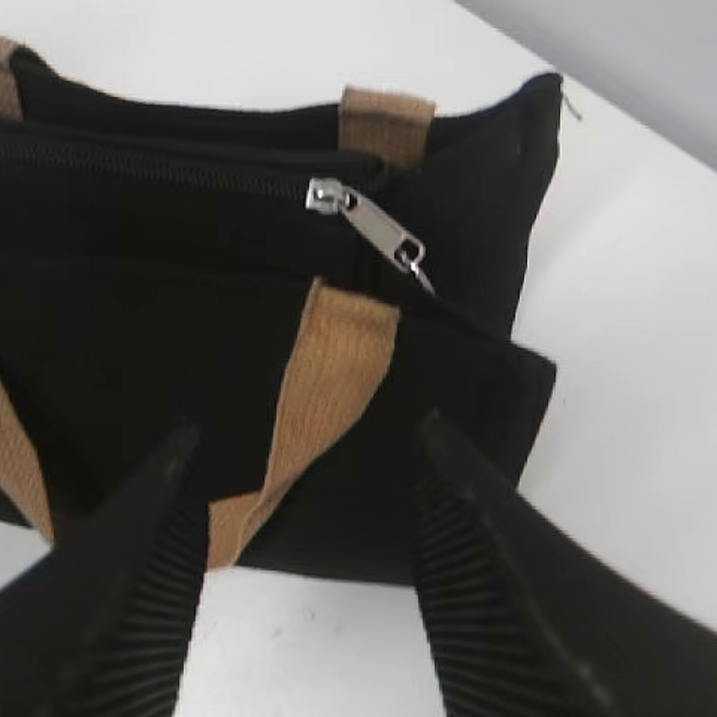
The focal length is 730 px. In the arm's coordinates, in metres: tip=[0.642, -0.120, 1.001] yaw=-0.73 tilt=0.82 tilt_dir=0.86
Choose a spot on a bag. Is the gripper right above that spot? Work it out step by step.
Bag: pixel (153, 335)
Going straight down, the gripper lands at: (314, 583)
Error right in the image ≈ -0.043 m
Error up in the image ≈ 0.054 m
Image right, in the arm's axes = (cos(yaw), sin(yaw)) = (cos(-0.73), sin(-0.73)) = (0.745, -0.667)
Image up, in the arm's axes = (-sin(yaw), cos(yaw)) = (0.667, 0.745)
Move = error right · image right + error up · image up = -0.043 · (0.745, -0.667) + 0.054 · (0.667, 0.745) = (0.004, 0.069) m
New position = tip + move = (0.642, -0.120) + (0.004, 0.069) = (0.646, -0.051) m
Length of the move = √(0.004² + 0.069²) = 0.069 m
Lined up (within 0.02 m)? 0.069 ≥ 0.02, so no
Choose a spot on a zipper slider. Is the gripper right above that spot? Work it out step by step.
Zipper slider: pixel (329, 197)
Going straight down, the gripper lands at: (314, 583)
Error right in the image ≈ 0.006 m
Error up in the image ≈ 0.078 m
Image right, in the arm's axes = (cos(yaw), sin(yaw)) = (cos(-0.73), sin(-0.73)) = (0.745, -0.667)
Image up, in the arm's axes = (-sin(yaw), cos(yaw)) = (0.667, 0.745)
Move = error right · image right + error up · image up = 0.006 · (0.745, -0.667) + 0.078 · (0.667, 0.745) = (0.056, 0.054) m
New position = tip + move = (0.642, -0.120) + (0.056, 0.054) = (0.698, -0.066) m
Length of the move = √(0.056² + 0.054²) = 0.078 m
Lined up (within 0.02 m)? 0.078 ≥ 0.02, so no
